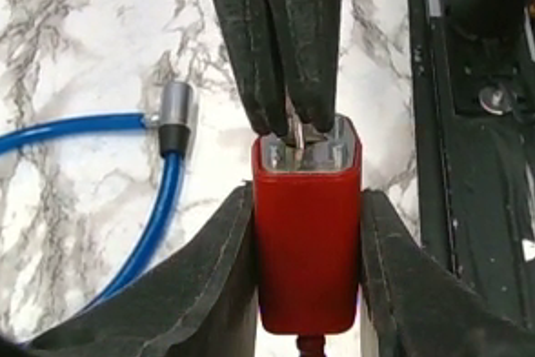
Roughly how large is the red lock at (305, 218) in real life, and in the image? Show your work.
Real span ≈ 3.5 cm
Edges: (305, 137), (305, 334)
Span in pixels = 334 - 137 = 197 px
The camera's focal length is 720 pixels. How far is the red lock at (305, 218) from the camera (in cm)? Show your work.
Depth = focal length * real span / span in pixels = 720 * 3.5 / 197 = 12.8 cm
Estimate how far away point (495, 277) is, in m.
0.49
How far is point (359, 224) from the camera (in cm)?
12.3
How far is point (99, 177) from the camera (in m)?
0.53
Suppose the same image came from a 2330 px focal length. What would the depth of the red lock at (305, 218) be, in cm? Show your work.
Depth = focal length * real span / span in pixels = 2330 * 3.5 / 197 = 41.4 cm
